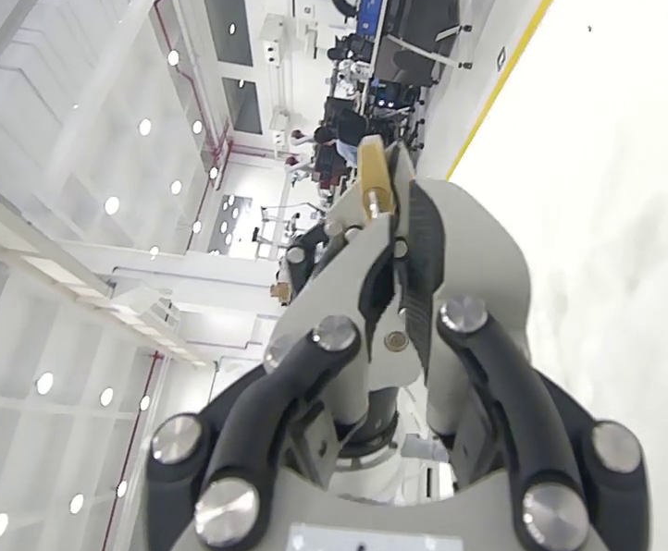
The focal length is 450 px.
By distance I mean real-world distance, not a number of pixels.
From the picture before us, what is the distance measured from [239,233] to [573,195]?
6358 millimetres

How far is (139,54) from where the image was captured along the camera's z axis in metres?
4.888

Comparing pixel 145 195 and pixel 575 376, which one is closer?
pixel 575 376

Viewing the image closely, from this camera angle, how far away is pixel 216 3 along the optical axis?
208.54 inches

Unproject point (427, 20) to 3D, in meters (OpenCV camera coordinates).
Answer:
(0.625, -1.718, 2.757)

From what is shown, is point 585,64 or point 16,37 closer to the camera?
point 585,64

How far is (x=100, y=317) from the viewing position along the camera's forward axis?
5404 mm

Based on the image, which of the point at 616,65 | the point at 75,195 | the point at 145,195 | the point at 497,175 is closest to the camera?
the point at 616,65

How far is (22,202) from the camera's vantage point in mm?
3752

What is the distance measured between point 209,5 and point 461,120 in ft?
13.547

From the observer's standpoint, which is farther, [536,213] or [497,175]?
[497,175]

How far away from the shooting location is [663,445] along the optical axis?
0.723 feet

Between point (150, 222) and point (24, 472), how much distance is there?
2994 mm

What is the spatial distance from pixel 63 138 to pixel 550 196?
4.614m

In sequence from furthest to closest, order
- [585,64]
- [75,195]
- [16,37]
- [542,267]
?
[75,195] → [16,37] → [542,267] → [585,64]

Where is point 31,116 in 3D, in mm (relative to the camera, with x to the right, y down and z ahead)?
(-2477, -1291, 3580)

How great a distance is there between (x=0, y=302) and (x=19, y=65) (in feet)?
6.598

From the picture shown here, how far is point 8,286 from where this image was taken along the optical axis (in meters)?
4.053

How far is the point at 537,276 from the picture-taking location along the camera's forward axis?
1.186 feet

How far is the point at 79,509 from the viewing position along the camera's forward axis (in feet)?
18.696

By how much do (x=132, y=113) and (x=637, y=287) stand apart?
5767 mm

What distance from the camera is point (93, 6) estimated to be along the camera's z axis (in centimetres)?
381.3

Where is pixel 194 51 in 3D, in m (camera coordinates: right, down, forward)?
(-1.904, -3.030, 5.762)
